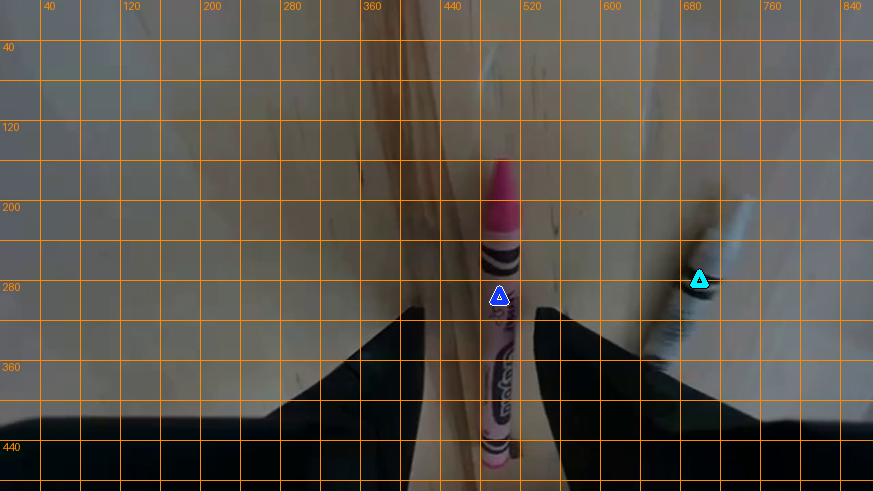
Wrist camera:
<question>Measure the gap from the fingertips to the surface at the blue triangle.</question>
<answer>My estimate: 1.0 centimeters.</answer>
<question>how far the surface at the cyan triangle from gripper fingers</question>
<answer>5.6 centimeters.</answer>
